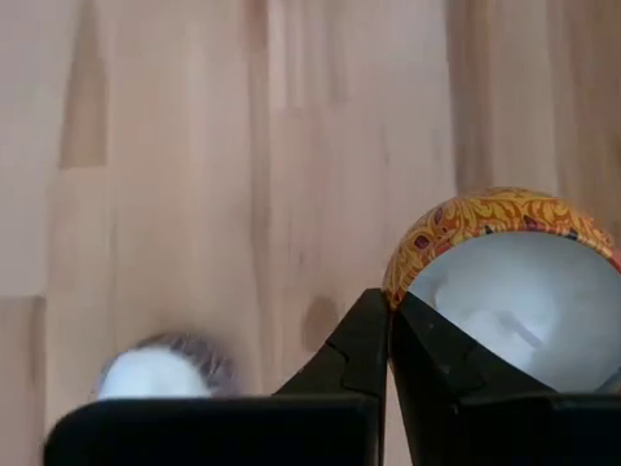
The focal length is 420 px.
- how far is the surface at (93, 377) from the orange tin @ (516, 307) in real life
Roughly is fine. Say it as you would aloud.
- twenty-two centimetres
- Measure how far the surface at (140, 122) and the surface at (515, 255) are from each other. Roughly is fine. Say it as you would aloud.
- twenty-one centimetres
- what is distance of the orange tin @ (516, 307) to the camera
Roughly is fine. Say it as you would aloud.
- ten centimetres
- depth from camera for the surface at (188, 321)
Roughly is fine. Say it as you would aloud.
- twenty-two centimetres
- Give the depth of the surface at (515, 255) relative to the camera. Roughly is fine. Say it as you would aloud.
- ten centimetres
